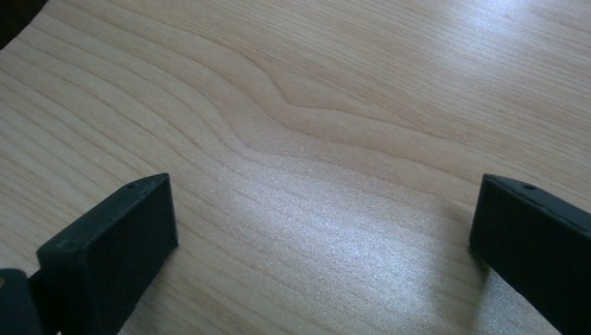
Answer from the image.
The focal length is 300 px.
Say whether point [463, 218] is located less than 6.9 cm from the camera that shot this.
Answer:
No
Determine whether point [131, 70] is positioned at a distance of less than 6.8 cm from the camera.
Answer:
No
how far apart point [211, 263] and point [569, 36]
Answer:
Looks like 18.6 cm.
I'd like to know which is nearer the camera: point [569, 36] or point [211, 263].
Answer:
Going with point [211, 263].
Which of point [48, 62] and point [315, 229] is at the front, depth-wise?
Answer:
Closer: point [315, 229]
